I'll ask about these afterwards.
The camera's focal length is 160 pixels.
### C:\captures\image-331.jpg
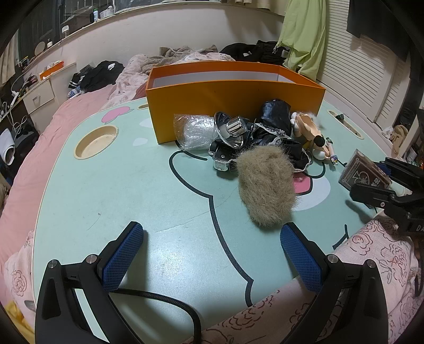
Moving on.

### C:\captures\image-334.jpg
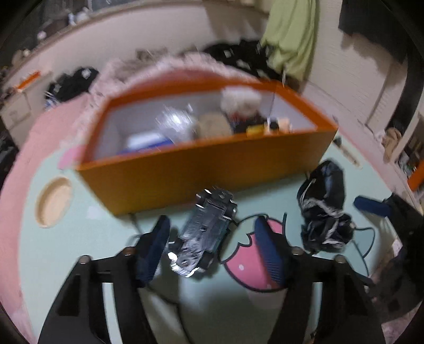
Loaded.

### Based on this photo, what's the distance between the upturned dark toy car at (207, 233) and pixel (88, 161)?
9.6 centimeters

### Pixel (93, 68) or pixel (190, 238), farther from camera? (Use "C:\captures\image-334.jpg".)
Pixel (93, 68)

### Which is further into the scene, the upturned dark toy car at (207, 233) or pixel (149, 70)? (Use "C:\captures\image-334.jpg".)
Pixel (149, 70)

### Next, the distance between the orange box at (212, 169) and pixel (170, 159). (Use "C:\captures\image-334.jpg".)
3.2 centimeters

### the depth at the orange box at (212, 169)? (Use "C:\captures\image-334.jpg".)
11.5 centimeters

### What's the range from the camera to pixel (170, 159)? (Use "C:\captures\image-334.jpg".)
9.5 centimeters

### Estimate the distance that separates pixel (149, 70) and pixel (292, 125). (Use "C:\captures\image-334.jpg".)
46.1 centimeters

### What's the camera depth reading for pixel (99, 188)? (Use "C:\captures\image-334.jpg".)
9.4 centimeters

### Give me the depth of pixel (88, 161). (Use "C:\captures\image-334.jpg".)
9.1 centimeters

